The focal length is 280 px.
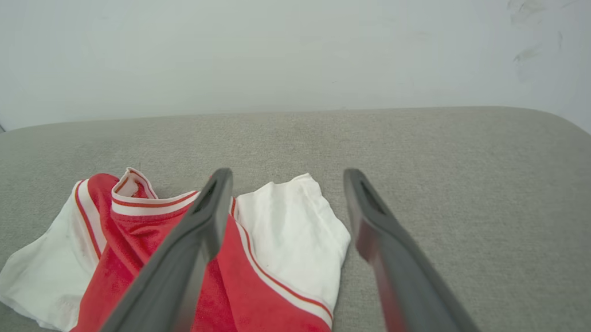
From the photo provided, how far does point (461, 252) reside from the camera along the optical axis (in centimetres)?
23.5

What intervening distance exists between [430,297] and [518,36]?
64.1cm

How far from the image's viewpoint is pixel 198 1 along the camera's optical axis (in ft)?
1.720

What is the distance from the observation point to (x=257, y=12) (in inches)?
20.82

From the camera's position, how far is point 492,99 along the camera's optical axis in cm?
58.4

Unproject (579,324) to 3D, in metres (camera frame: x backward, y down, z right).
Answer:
(-0.187, 0.109, 0.194)

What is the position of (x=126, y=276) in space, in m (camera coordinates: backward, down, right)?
(-0.205, 0.084, -0.127)

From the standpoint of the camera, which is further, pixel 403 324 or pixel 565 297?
pixel 565 297

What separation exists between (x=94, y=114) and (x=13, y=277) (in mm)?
602

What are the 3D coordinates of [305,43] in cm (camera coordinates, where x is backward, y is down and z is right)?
(-55.4, -24.6, 2.0)

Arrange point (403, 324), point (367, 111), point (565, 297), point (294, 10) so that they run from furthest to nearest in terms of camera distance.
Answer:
point (294, 10) → point (367, 111) → point (565, 297) → point (403, 324)

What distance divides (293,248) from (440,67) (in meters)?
0.502

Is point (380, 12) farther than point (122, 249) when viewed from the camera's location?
Yes

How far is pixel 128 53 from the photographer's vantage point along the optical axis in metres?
0.603

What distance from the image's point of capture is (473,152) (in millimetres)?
331

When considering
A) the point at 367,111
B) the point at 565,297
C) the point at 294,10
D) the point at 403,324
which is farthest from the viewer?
the point at 294,10

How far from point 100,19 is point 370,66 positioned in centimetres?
57.9

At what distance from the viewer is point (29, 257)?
0.258 metres

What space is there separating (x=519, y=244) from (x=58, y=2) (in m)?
0.865

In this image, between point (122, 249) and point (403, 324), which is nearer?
point (403, 324)

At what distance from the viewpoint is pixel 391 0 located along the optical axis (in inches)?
19.49

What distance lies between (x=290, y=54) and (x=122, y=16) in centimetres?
36.2

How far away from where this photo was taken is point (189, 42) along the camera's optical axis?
57.5 cm
